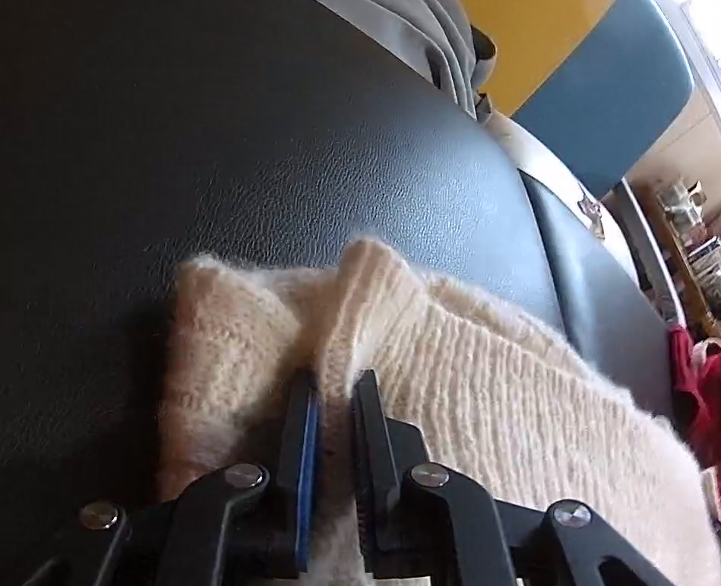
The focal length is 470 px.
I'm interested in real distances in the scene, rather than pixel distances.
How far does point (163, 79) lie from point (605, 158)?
1.085 meters

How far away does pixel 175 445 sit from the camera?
0.106 meters

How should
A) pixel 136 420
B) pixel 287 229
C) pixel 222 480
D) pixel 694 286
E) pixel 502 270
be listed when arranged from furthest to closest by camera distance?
pixel 694 286 > pixel 502 270 > pixel 287 229 > pixel 136 420 > pixel 222 480

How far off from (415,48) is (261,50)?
417mm

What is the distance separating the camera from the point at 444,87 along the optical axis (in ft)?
2.029

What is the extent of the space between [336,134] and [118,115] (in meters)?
0.115

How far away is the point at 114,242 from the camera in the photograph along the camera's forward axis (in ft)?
0.403

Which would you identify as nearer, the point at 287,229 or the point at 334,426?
the point at 334,426

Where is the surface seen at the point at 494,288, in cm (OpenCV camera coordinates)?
(7.6, -0.2, 25.7)

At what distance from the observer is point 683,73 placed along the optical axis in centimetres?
84.6

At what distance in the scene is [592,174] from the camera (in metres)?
1.011

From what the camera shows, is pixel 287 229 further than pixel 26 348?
Yes

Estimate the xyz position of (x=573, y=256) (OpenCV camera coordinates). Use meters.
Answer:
(0.189, -0.029, 0.384)

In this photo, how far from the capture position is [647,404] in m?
0.364

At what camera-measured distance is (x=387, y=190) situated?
23.3cm

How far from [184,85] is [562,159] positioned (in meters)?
0.992

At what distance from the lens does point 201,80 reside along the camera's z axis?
0.182 m

